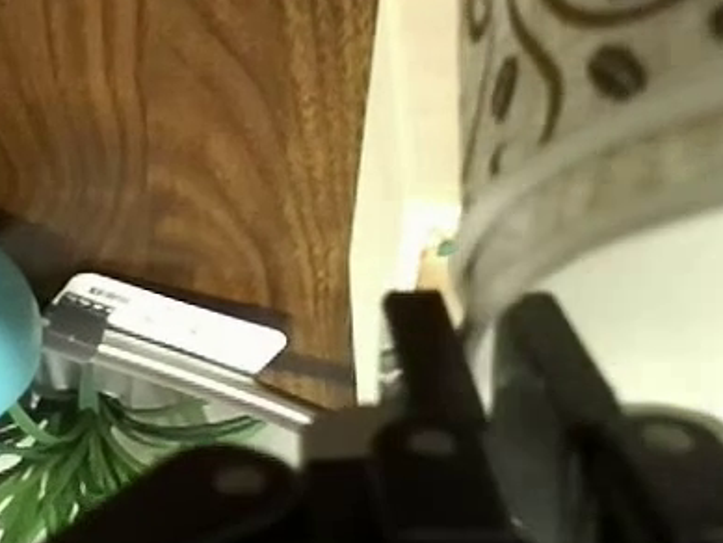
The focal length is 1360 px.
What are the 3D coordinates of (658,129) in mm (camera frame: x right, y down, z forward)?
(29, -14, 138)

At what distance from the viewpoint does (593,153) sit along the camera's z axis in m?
0.142

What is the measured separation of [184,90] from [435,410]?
0.729 ft

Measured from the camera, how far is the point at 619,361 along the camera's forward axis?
16.8cm

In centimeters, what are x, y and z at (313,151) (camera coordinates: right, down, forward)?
(-1.3, -3.3, 36.8)

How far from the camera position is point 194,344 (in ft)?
1.419

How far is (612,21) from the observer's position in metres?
0.147

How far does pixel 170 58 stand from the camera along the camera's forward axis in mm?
329

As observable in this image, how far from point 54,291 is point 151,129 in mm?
90

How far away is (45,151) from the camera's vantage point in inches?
14.18

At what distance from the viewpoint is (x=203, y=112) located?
350 mm

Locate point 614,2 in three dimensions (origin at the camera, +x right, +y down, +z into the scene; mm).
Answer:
(27, -29, 148)

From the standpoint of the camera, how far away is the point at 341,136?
36.4 cm

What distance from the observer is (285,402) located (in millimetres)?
469
